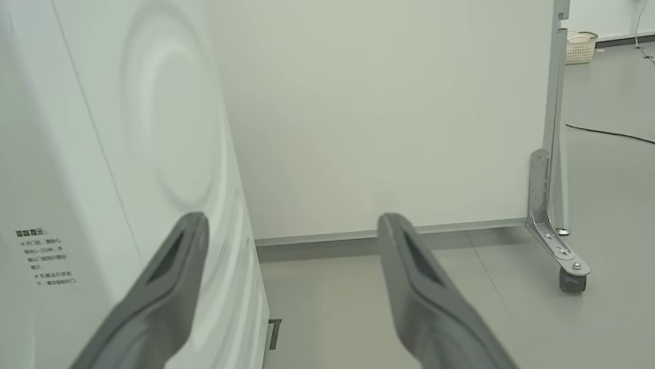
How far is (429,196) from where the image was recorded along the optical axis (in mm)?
982

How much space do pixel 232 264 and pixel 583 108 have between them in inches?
76.61

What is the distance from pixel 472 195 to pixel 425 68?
0.962 ft

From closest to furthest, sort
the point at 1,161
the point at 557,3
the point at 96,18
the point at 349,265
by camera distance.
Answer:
the point at 1,161, the point at 96,18, the point at 557,3, the point at 349,265

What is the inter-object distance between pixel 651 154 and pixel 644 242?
0.59m

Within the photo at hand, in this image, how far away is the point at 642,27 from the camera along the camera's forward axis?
3.23m

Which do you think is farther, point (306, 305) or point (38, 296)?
point (306, 305)

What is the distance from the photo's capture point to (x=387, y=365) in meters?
0.74

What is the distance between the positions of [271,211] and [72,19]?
0.73 metres

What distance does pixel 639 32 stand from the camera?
3242 mm

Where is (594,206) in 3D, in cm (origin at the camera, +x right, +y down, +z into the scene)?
(68.6, 6.0, 118.7)

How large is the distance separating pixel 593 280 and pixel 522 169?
259 millimetres

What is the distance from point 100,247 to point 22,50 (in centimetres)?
13.0

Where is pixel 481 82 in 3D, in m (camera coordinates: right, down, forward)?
(0.296, -0.195, 0.894)

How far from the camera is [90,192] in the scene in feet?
0.91

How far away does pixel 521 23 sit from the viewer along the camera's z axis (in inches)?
33.72

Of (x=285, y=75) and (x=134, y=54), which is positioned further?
(x=285, y=75)

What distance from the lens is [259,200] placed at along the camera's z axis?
3.222ft

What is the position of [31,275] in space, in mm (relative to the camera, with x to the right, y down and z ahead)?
(-207, 63, 278)

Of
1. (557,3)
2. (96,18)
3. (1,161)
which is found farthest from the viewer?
(557,3)

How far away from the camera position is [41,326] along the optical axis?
0.967 ft

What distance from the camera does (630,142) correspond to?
157.2 cm
